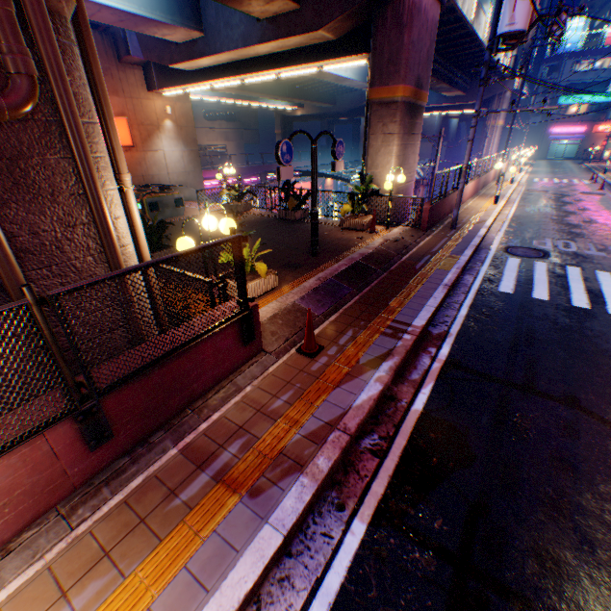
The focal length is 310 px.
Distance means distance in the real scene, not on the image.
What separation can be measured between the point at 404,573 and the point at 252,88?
37.5 meters

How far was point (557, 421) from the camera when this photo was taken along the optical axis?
4.34m

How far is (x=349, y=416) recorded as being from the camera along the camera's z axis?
13.8ft

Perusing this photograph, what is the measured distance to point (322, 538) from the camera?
309 centimetres

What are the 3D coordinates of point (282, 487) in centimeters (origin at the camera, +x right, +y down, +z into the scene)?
(-25, 199, 336)

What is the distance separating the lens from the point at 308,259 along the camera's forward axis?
30.9 ft

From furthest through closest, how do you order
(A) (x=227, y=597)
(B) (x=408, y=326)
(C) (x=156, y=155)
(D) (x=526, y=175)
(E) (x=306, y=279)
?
1. (D) (x=526, y=175)
2. (C) (x=156, y=155)
3. (E) (x=306, y=279)
4. (B) (x=408, y=326)
5. (A) (x=227, y=597)

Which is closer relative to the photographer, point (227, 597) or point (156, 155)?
point (227, 597)

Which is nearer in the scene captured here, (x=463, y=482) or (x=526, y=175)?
(x=463, y=482)

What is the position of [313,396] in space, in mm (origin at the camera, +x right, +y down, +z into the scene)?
(113, 1353, 4548)

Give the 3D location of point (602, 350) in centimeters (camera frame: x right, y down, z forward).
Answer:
(557, 85, 578)

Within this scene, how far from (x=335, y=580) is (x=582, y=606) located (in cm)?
210

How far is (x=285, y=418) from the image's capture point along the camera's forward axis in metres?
4.20

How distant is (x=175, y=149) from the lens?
22335mm

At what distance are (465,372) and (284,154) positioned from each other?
606 centimetres

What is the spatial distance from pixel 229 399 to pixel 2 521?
2.45m

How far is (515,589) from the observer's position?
8.96ft

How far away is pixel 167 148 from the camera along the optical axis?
21866 mm

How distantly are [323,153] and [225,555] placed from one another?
68.0 meters

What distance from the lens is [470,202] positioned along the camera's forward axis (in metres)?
18.5

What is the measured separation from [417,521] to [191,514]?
2.33 meters

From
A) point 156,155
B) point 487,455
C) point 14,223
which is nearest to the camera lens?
point 14,223

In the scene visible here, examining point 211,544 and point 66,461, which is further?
point 66,461
